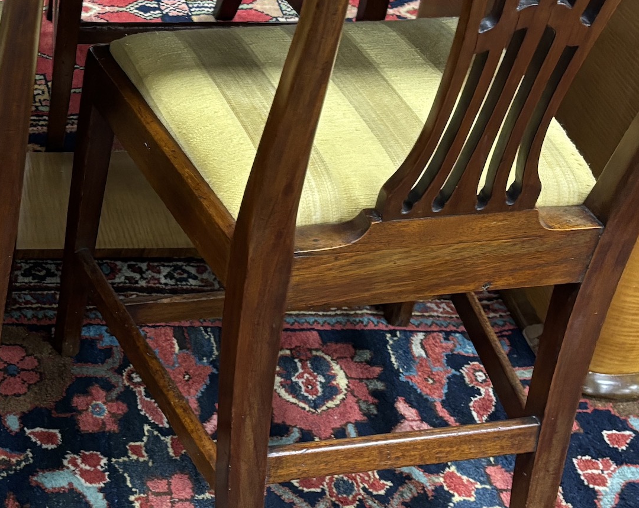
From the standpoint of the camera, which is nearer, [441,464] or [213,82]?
[213,82]

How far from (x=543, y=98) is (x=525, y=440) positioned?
43cm

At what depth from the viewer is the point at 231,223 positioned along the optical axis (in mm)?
1293

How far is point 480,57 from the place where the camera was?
1227 millimetres

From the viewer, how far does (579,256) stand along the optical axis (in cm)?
138

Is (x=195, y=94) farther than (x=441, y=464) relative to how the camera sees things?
No

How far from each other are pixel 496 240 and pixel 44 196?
0.89 metres

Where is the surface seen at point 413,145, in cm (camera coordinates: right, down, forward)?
(9, -11, 129)

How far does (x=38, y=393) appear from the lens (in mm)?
1731

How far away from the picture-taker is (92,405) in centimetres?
173

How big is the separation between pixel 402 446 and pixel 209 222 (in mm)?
324

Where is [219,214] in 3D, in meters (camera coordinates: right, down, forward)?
(-0.10, -0.04, 1.31)

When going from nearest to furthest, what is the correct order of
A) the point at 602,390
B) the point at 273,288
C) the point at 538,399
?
the point at 273,288
the point at 538,399
the point at 602,390

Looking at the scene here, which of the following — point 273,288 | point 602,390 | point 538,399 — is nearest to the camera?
point 273,288

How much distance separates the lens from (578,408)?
6.25 feet

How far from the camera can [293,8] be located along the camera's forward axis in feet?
8.01

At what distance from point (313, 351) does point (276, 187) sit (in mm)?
749

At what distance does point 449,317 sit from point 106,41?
67 centimetres

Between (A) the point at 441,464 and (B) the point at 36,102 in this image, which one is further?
(B) the point at 36,102

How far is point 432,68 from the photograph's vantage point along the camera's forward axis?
1472mm

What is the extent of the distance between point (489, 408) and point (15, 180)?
0.91 metres

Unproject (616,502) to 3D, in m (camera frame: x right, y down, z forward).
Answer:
(0.38, 0.32, 1.78)

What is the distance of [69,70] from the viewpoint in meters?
1.99
